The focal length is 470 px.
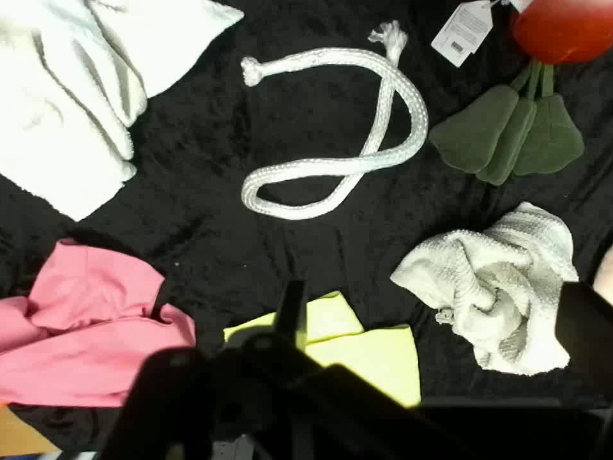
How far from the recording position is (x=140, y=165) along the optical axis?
477 millimetres

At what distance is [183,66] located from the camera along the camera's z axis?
0.408 meters

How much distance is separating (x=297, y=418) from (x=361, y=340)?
46.6 cm

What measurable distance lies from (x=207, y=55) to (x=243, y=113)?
0.186 ft

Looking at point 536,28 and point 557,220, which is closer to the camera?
point 536,28

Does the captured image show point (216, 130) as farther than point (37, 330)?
No

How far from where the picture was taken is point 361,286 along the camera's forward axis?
52.5 cm

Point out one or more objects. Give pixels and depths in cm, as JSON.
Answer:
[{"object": "toy radish", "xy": [544, 127], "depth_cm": 40.3}, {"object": "black cover", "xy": [209, 255], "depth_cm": 52.2}, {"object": "pink cloth", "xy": [87, 345], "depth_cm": 54.9}, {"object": "rumpled off-white cloth", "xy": [497, 287], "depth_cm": 44.7}, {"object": "folded yellow cloth", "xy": [382, 364], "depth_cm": 55.9}]

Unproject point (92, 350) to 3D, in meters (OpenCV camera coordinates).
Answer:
(-0.239, 0.136, 0.551)

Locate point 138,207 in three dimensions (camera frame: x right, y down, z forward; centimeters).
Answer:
(-17.2, -2.3, 50.0)

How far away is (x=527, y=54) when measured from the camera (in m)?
0.387

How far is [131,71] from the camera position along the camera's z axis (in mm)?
415

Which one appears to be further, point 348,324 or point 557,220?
point 348,324

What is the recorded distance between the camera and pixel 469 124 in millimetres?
400

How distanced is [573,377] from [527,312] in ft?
0.704

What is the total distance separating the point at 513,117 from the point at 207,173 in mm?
290

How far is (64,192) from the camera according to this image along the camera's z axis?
48.2 centimetres

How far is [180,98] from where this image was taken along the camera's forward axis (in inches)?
17.35
